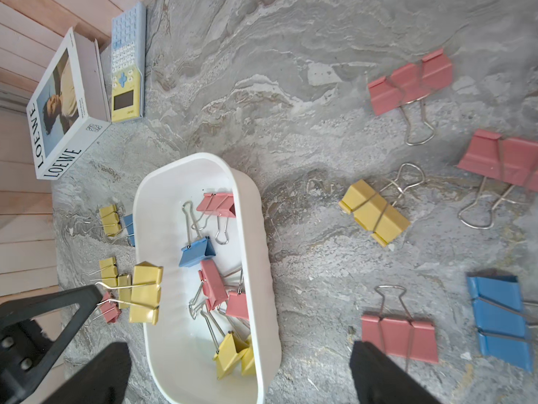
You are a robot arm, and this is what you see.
Which direction in the camera image, right or left, would you advise sending the gripper so it ends up farther from the yellow binder clip near x=376, y=214?
Left
In the camera image, does the pink binder clip near x=414, y=80 fail to be on the gripper's left?
Yes
